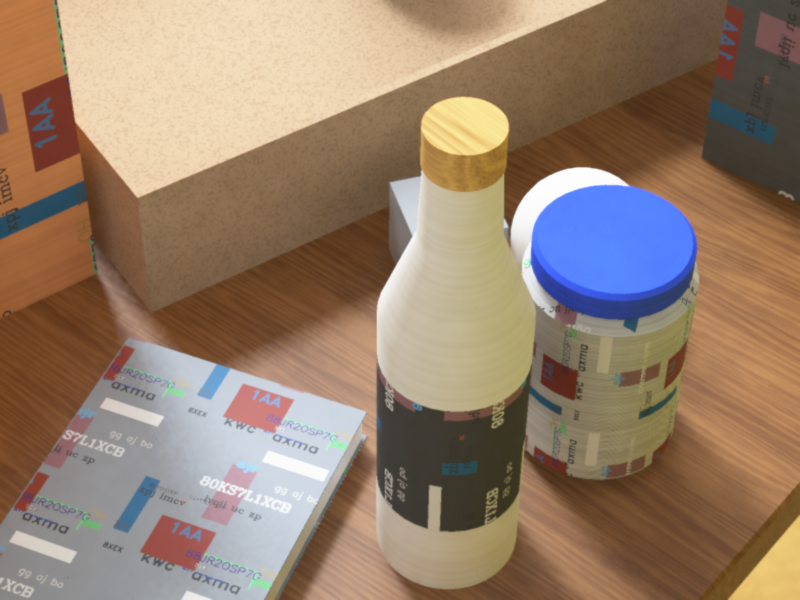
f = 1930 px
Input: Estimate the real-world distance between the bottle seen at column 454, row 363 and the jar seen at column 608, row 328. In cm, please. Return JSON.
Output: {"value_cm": 9.4}
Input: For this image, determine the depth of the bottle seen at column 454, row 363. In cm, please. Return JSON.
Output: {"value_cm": 70.5}
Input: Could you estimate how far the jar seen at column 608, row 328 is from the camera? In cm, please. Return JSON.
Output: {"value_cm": 77.3}
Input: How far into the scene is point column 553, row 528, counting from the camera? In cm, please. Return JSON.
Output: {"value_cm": 82.9}
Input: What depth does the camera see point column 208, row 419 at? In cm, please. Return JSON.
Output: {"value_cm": 84.6}
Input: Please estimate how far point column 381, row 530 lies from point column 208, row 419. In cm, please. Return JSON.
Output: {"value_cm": 9.6}
